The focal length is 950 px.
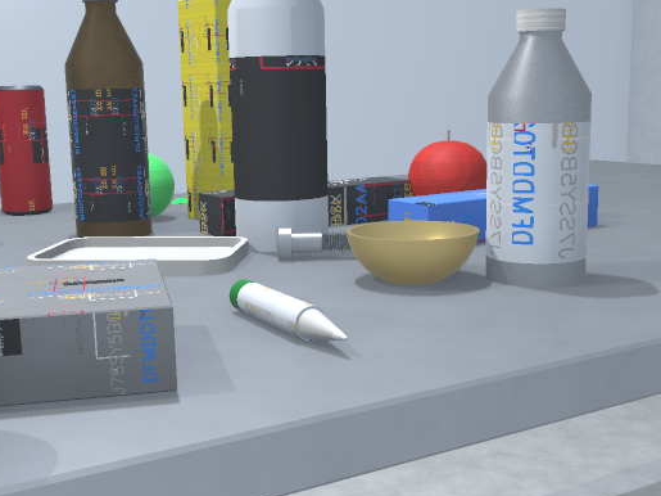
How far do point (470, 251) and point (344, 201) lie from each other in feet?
0.920

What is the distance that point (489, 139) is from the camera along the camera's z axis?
60.9 cm

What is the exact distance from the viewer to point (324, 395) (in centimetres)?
39.7

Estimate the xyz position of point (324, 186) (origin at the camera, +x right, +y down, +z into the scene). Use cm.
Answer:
(-0.5, -4.9, 75.8)

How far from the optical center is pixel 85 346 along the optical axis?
1.288 ft

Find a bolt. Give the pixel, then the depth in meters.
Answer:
(307,242), 0.701 meters

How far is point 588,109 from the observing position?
593 millimetres

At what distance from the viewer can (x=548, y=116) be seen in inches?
22.80

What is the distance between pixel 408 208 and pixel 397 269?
159 mm

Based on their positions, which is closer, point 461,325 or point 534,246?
point 461,325

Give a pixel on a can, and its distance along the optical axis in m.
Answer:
(22,149), 0.977 m

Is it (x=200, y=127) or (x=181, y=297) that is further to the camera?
(x=200, y=127)

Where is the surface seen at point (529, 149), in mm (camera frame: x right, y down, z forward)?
(122, -60, 585)

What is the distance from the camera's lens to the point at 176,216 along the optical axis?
961 mm

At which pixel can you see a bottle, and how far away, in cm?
(538, 159), 58.4 cm

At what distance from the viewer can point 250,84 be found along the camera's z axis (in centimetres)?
72.6

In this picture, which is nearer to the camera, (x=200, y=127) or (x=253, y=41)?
(x=253, y=41)

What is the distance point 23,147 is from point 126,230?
22.7 centimetres

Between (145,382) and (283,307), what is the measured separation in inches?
4.24

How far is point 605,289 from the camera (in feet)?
1.926
